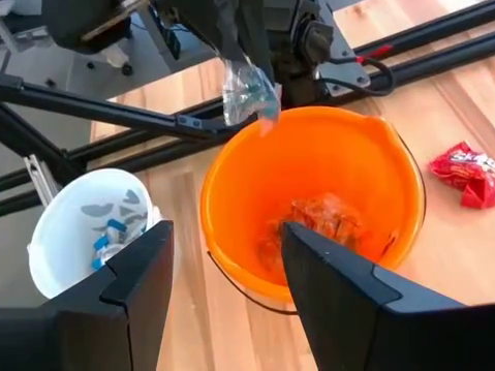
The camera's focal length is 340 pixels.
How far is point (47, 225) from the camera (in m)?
0.378
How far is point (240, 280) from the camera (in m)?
0.247
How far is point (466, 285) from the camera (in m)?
0.303
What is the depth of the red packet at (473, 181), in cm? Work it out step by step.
Actual size ≈ 5.3 cm
Edge pixels: (462, 203), (487, 156)
Apparent size = √((487 − 462)² + (203 − 156)²) = 53 px
Depth = focal length × actual size ÷ apparent size = 340 × 5.3 ÷ 53 = 34.0 cm
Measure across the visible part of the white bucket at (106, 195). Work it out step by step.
Actual size ≈ 14.5 cm
Edge pixels: (30, 267), (140, 182)
Apparent size = √((140 − 30)² + (267 − 182)²) = 139 px
